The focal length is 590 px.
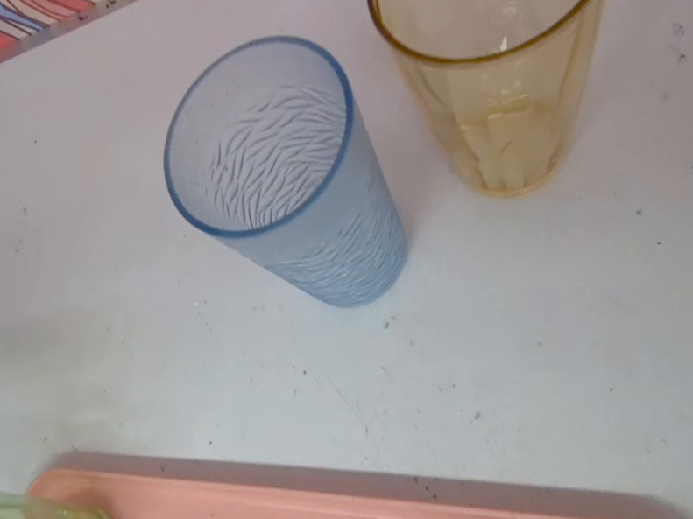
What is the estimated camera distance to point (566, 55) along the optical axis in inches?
8.82

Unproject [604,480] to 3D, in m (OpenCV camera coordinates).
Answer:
(0.111, 0.092, 0.289)

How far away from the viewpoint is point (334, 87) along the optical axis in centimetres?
23.6

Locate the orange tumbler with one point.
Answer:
[492,26]

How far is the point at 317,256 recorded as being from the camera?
253 mm

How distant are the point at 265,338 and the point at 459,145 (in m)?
0.158

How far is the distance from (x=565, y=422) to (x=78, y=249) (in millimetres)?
337

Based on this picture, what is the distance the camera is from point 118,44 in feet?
1.558

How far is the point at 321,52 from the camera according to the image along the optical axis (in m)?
0.229

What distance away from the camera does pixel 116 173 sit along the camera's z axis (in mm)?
431

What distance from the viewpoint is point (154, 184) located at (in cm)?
41.8

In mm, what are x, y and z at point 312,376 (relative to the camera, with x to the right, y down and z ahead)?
(-23, 63, 340)

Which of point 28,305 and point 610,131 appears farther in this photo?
point 28,305

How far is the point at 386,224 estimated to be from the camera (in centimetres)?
29.1

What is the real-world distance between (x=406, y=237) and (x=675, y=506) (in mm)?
166

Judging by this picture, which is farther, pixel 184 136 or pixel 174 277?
pixel 174 277

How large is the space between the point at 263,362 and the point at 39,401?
0.177m

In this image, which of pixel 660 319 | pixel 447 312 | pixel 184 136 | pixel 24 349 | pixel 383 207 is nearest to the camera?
pixel 184 136
